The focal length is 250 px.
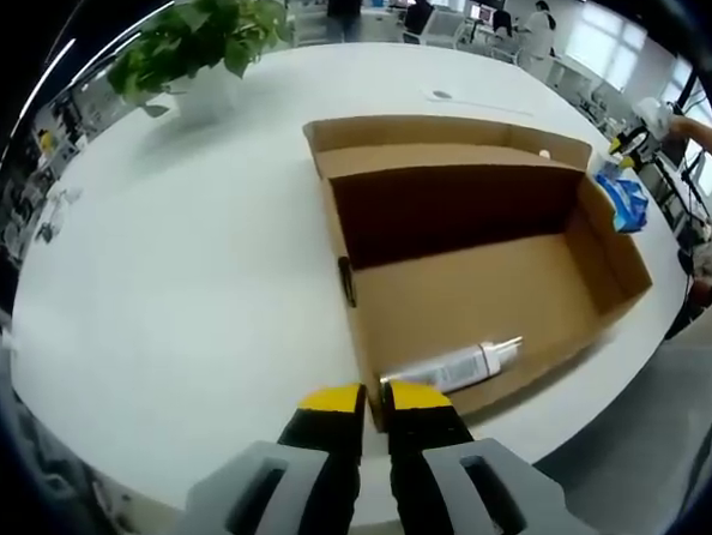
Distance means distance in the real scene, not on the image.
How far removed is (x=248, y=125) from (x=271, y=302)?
0.34m

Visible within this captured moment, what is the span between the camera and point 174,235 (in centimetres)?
25.4

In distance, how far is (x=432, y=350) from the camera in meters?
0.19

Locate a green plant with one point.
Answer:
(205, 31)

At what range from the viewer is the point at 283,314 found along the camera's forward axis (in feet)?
0.68

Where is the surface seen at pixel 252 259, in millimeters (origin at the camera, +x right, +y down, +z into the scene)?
(-102, -8, 235)

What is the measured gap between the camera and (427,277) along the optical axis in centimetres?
22.1

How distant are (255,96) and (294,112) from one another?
162mm

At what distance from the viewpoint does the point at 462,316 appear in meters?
0.20

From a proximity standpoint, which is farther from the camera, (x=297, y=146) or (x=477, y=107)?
(x=477, y=107)

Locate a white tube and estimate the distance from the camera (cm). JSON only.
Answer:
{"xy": [453, 370], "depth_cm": 15.6}

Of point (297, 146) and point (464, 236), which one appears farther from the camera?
point (297, 146)

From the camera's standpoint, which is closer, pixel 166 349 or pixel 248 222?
pixel 166 349

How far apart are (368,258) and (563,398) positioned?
0.24 metres

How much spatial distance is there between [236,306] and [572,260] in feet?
1.23

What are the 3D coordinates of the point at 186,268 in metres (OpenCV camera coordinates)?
(-0.186, 0.000, 0.232)

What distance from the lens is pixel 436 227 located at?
223 mm

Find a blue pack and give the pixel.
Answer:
[622, 202]

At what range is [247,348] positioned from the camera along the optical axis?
0.19m

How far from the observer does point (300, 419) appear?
0.251 feet

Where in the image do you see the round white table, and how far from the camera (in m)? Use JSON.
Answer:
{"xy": [175, 284], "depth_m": 0.223}

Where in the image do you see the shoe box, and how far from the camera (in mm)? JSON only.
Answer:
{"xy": [474, 290], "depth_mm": 214}
